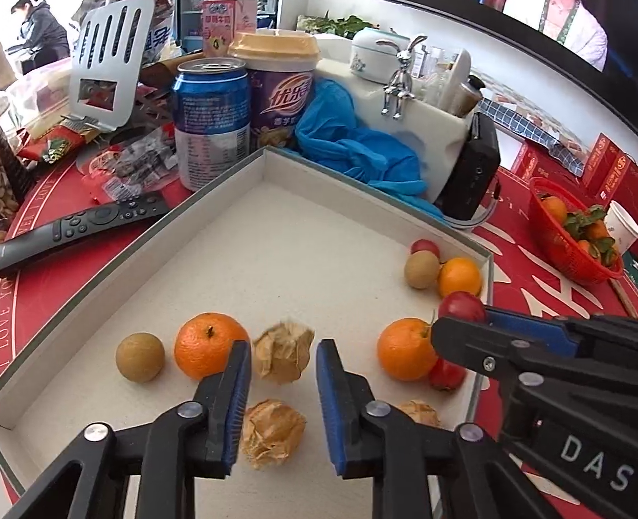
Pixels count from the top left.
**Question:** What's the range from the camera to the point at 232,200? Answer in inches. Number only.
**Answer:** 9.7

**Question:** distance camera the point at 95,95
Answer in inches. Number only.
**Answer:** 9.1

**Question:** Estimate the real-world distance between the point at 220,352 and the point at 247,276. Answer in inches. Number only.
**Answer:** 3.0

**Question:** Determine the distance from the point at 95,95 to the point at 232,200. Answer in inches. Number only.
**Answer:** 7.9

**Question:** Tell me the distance from the camera to the point at 237,497. Answer in inches. Number only.
**Answer:** 4.4

**Question:** Estimate the extra distance from the camera to the point at 247,276 compared with the point at 220,352. Answer in inches. Number only.
**Answer:** 2.7

**Question:** From the point at 459,130, how far is the point at 237,497? Answer in inches. Number only.
**Answer:** 12.1

**Question:** between the point at 459,130 and the point at 439,378 which is further from camera
**Answer:** point at 459,130

